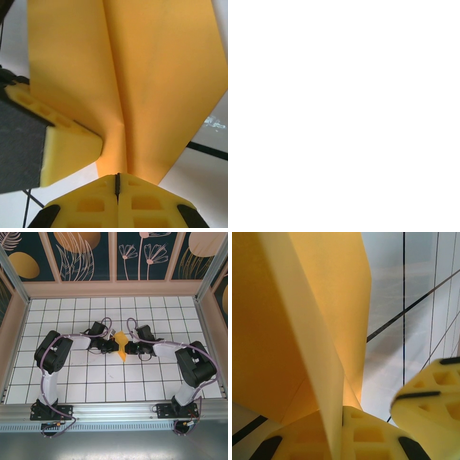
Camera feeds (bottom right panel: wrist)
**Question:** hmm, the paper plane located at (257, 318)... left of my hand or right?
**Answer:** I'd say left.

